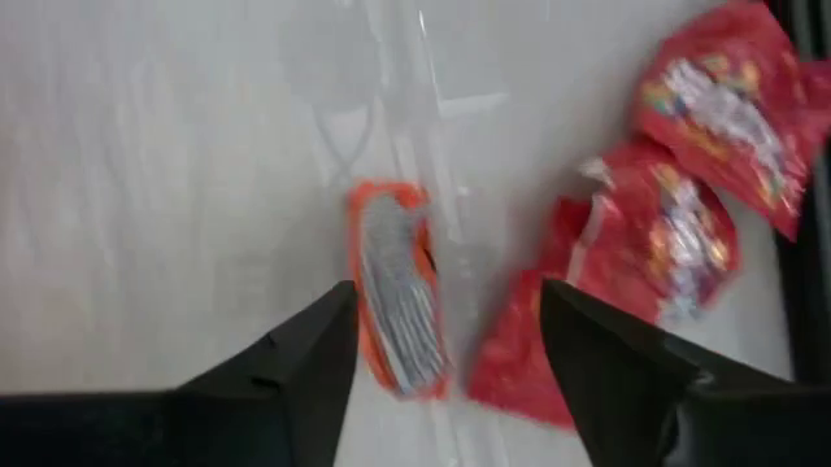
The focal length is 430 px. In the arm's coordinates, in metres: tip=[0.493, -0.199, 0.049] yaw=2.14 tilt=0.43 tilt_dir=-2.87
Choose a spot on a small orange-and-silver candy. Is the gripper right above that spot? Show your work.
Small orange-and-silver candy: at (395, 305)
Spot straight below the gripper: (434, 294)
Offset right in the image ≈ -0.012 m
Offset up in the image ≈ -0.003 m
Image right, in the arm's axes = (cos(yaw), sin(yaw)) = (cos(2.14), sin(2.14)) = (-0.539, 0.842)
Image up, in the arm's axes = (-sin(yaw), cos(yaw)) = (-0.842, -0.539)
Move = offset right * image right + offset up * image up = -0.012 * (-0.539, 0.842) + (-0.003) * (-0.842, -0.539) = (0.009, -0.008) m
Goal = tip + move = (0.493, -0.199) + (0.009, -0.008) = (0.502, -0.207) m
Length of the move = sqrt(0.009^2 + (-0.008)^2) = 0.012 m
Lined up (within 0.02 m)? 0.012 < 0.02, so yes
